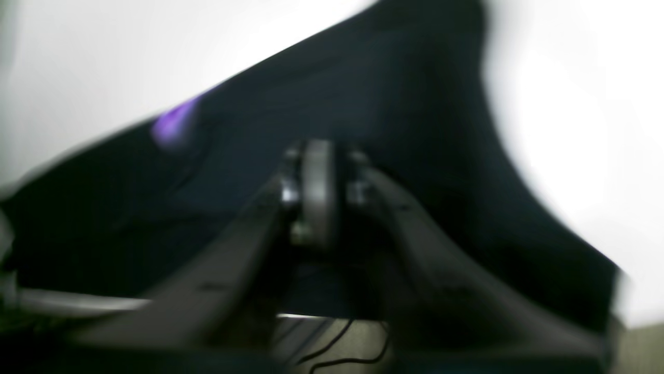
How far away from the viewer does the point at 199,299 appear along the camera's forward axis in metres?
0.06

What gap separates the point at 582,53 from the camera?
155mm

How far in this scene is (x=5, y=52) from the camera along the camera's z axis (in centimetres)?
41.9

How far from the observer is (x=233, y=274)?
0.201 ft

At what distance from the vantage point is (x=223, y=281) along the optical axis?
0.06 m

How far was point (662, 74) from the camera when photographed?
141mm

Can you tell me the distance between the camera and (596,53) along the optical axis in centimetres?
15.2

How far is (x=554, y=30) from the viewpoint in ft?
0.52
